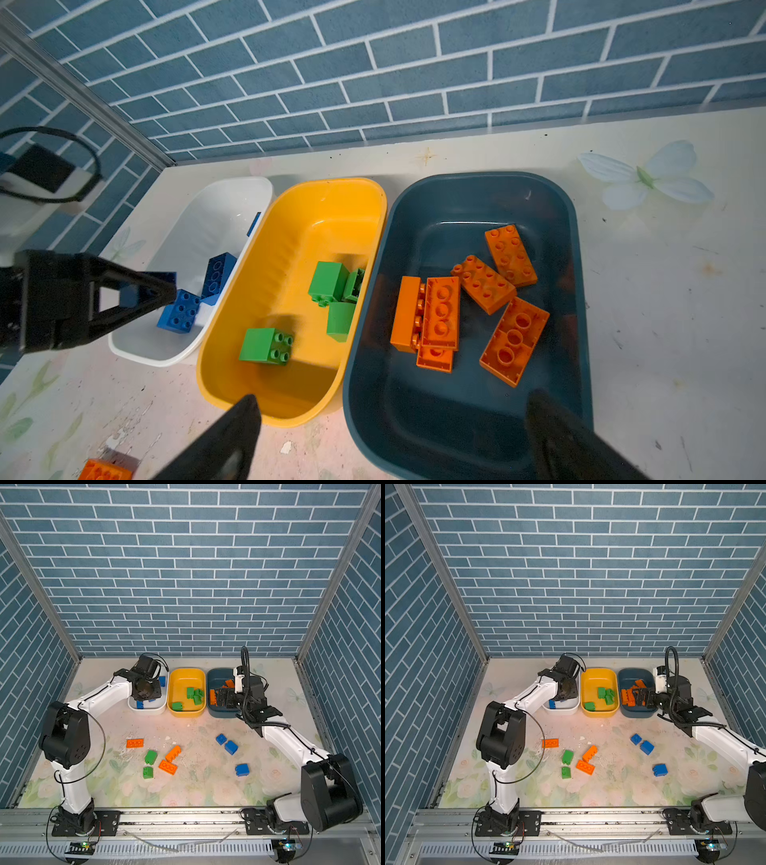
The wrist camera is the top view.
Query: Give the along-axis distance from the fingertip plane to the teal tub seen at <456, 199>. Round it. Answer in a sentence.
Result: Depth-wise, along the approach, the teal tub seen at <456, 199> lies in front of the fingers by 23 centimetres.
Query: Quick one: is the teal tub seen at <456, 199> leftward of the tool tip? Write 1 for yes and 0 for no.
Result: 0
